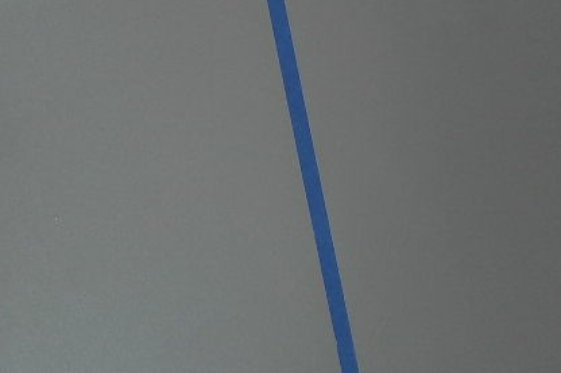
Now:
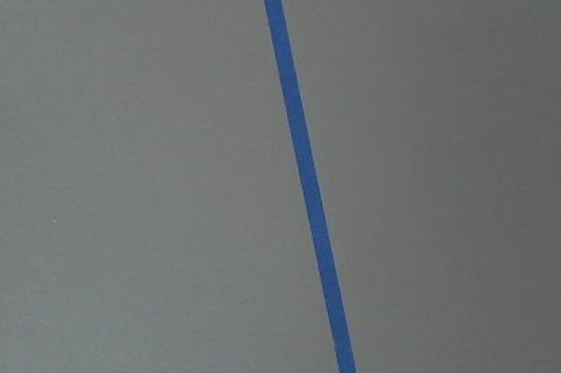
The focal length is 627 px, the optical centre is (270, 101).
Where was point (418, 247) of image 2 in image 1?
[420, 245]
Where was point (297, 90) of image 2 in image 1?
[299, 89]
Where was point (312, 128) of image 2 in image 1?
[314, 127]
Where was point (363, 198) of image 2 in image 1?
[365, 197]
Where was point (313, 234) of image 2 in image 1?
[315, 233]
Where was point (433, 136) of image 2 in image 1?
[435, 135]
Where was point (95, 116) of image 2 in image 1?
[96, 114]
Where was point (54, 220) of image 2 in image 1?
[56, 218]
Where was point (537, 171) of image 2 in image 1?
[539, 170]
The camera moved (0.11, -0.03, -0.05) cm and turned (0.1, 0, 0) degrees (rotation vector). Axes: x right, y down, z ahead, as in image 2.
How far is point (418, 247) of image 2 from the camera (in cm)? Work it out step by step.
Match in image 1: (420, 245)
Lens distortion: small
Without the rotation = (420, 245) rotated by (-0.1, 0, 0) degrees = (420, 246)
Shift in x = 420 − 418 = 2 px, too small to triangulate
Depth ≈ 36.9 cm
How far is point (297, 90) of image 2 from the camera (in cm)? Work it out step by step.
Match in image 1: (299, 89)
Lens distortion: small
Without the rotation = (299, 89) rotated by (-0.1, 0, 0) degrees = (299, 90)
Shift in x = 299 − 297 = 2 px, too small to triangulate
Depth ≈ 36.9 cm
